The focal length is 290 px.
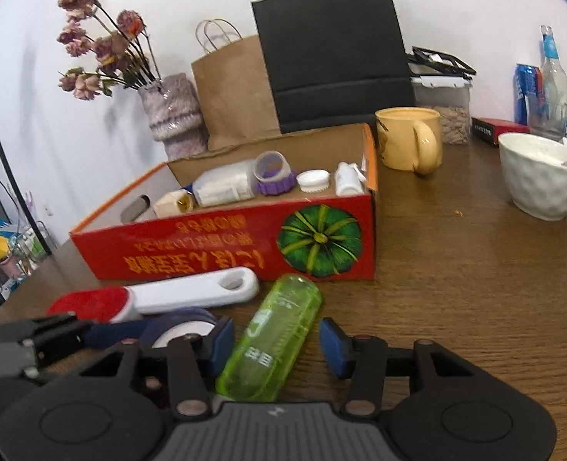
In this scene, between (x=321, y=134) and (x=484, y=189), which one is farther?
(x=321, y=134)

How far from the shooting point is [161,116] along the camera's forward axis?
58.2 centimetres

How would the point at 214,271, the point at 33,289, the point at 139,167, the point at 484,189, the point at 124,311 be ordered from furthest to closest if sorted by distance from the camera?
the point at 139,167 → the point at 33,289 → the point at 484,189 → the point at 214,271 → the point at 124,311

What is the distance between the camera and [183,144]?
63.7cm

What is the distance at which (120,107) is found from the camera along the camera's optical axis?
750mm

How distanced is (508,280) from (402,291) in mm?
87

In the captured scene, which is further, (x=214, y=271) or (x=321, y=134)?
(x=321, y=134)

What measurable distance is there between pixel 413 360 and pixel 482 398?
0.033 meters

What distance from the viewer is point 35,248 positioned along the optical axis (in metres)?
1.249

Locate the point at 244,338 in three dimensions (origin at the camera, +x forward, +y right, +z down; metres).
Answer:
(0.145, -0.021, 0.058)

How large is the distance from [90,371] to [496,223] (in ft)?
1.025

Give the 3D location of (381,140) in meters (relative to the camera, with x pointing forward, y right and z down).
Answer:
(0.375, 0.138, -0.129)

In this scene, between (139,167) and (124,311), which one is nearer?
(124,311)

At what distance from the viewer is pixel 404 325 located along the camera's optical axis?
0.160m

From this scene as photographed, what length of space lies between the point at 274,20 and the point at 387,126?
29.3cm

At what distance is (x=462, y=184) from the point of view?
30.1 cm

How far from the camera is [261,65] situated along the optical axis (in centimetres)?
50.8

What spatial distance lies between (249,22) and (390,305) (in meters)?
0.633

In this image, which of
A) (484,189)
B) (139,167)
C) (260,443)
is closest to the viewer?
(260,443)

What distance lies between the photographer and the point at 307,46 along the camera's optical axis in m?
0.427

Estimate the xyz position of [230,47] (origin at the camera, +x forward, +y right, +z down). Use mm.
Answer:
(517, -110, -396)

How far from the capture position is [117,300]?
205 millimetres

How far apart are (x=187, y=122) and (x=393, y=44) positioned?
1.540 ft
